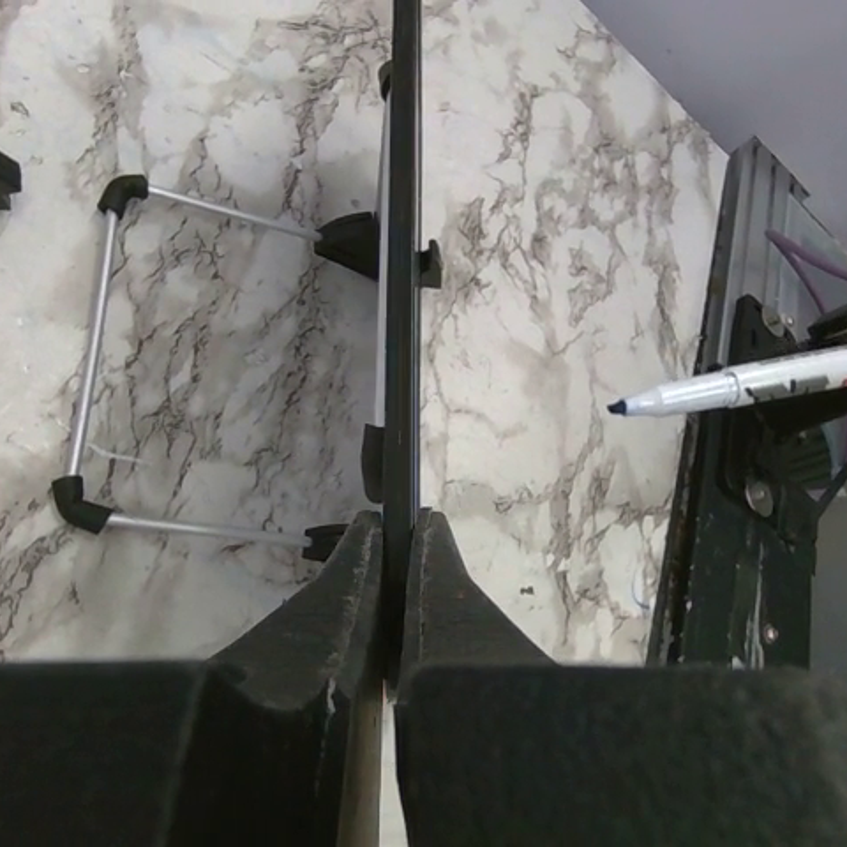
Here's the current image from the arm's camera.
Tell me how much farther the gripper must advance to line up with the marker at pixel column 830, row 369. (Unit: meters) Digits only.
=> 0.053
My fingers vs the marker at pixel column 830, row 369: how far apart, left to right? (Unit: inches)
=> 4.2 right
